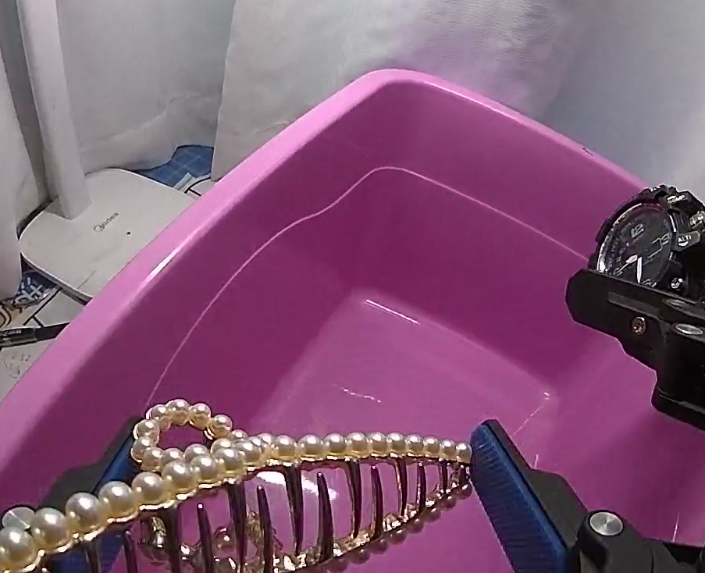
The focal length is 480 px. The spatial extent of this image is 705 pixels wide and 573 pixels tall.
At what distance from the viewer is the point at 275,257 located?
0.233 meters

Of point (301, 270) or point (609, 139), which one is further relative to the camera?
point (609, 139)

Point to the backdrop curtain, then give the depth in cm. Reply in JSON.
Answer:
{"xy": [549, 10], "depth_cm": 21.7}

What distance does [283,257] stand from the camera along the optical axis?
240 millimetres

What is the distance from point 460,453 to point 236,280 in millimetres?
126

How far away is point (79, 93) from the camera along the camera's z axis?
0.312 meters

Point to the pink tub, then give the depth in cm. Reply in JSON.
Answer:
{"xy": [127, 338], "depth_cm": 14.1}

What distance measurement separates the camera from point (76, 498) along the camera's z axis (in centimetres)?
6.4

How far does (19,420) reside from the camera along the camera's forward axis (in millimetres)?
105

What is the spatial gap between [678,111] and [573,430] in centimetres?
24.2

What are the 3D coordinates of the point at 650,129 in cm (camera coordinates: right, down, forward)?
(21.8, -11.3, 28.5)

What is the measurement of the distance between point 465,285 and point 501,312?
3.5 cm

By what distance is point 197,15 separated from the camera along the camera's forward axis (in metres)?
0.379

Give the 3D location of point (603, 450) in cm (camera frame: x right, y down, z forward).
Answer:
(16.1, 10.2, 26.2)

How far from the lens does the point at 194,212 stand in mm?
166

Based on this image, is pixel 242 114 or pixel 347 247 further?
pixel 242 114

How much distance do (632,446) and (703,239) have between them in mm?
160

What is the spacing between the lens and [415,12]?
24.9 cm

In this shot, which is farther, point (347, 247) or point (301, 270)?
point (347, 247)

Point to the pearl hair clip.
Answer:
(229, 510)
